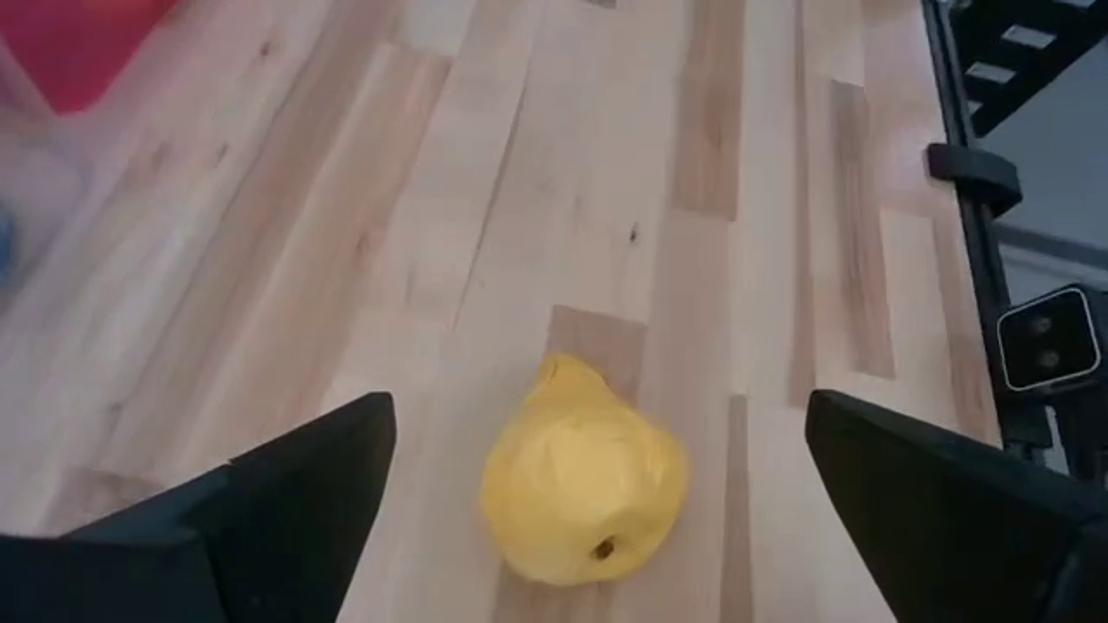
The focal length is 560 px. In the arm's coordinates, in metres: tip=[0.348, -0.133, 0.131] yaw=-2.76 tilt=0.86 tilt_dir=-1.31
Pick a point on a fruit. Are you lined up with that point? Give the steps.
Fruit: pixel (586, 468)
Where the gripper would land, going straight down: (559, 490)
Offset right in the image: about 0.008 m
Offset up in the image: about 0.006 m
Image right, in the arm's axes = (cos(yaw), sin(yaw)) = (cos(-2.76), sin(-2.76)) = (-0.928, -0.372)
Image up, in the arm's axes = (-sin(yaw), cos(yaw)) = (0.372, -0.928)
Move = offset right * image right + offset up * image up = 0.008 * (-0.928, -0.372) + 0.006 * (0.372, -0.928) = (-0.005, -0.009) m
New position = tip + move = (0.348, -0.133) + (-0.005, -0.009) = (0.343, -0.142) m
Length of the move = sqrt((-0.005)^2 + (-0.009)^2) = 0.010 m
Lined up (within 0.02 m)? 0.010 < 0.02, so yes
